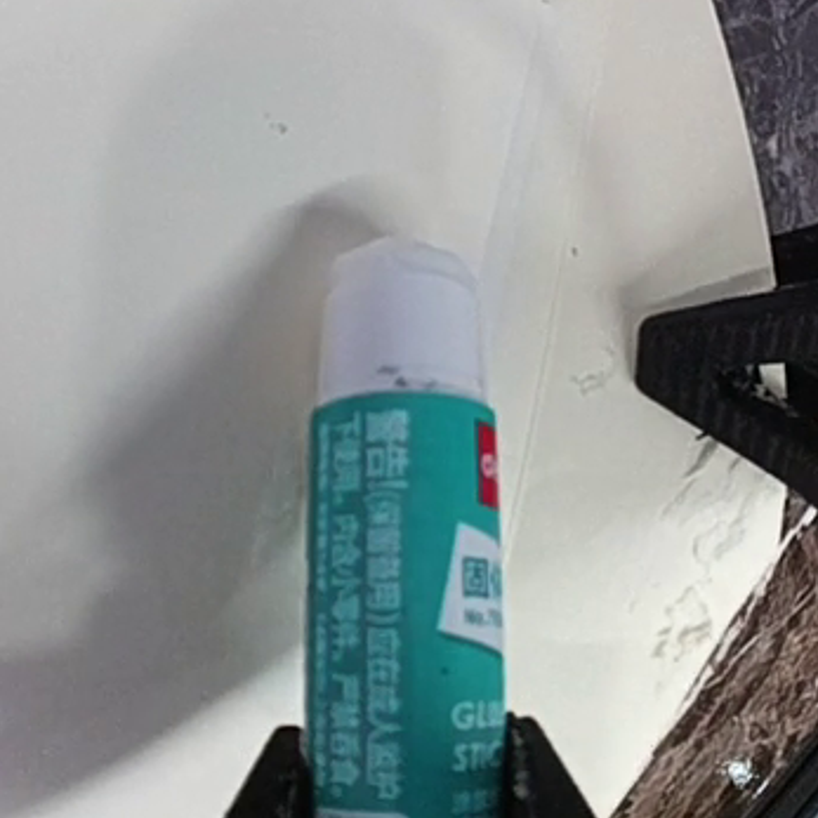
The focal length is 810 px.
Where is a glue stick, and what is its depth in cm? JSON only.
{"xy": [404, 722], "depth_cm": 7.5}
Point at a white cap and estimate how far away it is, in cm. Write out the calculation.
Position in the image: (399, 312)
Opposite edges: (324, 321), (477, 316)
Apparent size = √((477 - 324)² + (321 - 316)²) = 153 px
Real size ≈ 1.8 cm
Distance from the camera = focal length × real size / apparent size = 810 × 1.8 / 153 = 9.5 cm
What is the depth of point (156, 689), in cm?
11.1
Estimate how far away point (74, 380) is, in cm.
10.2
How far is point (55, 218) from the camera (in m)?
0.099
